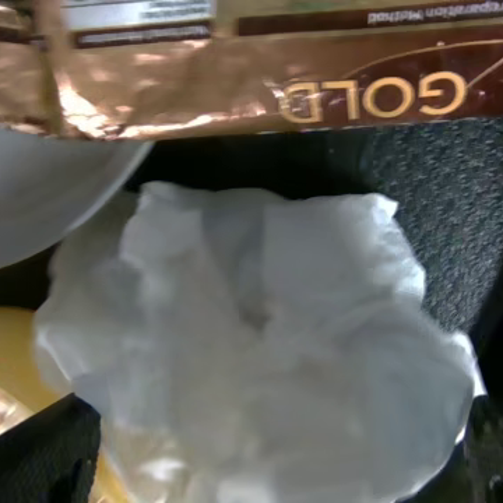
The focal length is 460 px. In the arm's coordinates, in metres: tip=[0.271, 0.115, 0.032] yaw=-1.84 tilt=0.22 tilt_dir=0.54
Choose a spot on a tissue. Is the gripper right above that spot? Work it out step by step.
Tissue: pixel (254, 322)
Going straight down, the gripper lands at: (278, 416)
Gap right in the picture ≈ -0.006 m
Gap up in the picture ≈ 0.019 m
Picture right, in the arm's axes = (cos(yaw), sin(yaw)) = (cos(-1.84), sin(-1.84)) = (-0.266, -0.964)
Picture up, in the arm's axes = (-sin(yaw), cos(yaw)) = (0.964, -0.266)
Move = gap right * picture right + gap up * picture up = -0.006 * (-0.266, -0.964) + 0.019 * (0.964, -0.266) = (0.020, 0.001) m
Goal = tip + move = (0.271, 0.115) + (0.020, 0.001) = (0.291, 0.116) m
Distance to move = sqrt(0.020^2 + 0.001^2) = 0.02002 m
Lined up (within 0.02 m)? 0.02002 >= 0.02, so no
